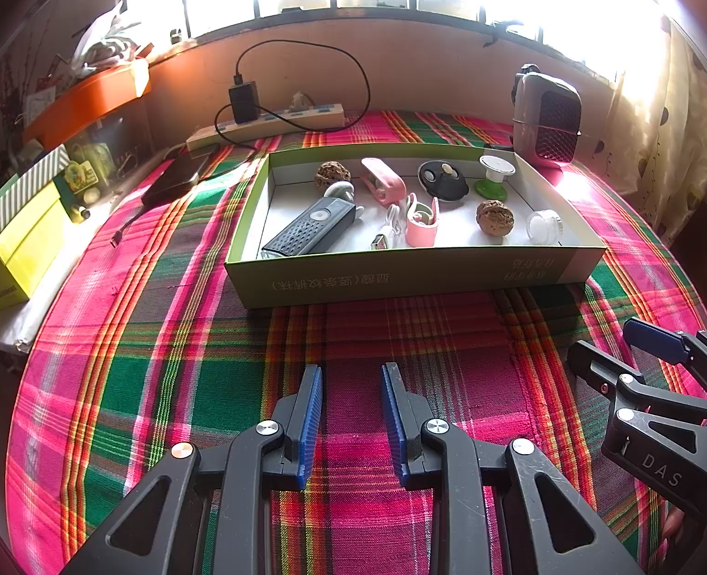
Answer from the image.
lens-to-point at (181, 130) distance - 44.1 cm
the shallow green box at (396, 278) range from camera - 14.4 cm
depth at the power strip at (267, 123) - 36.4 cm
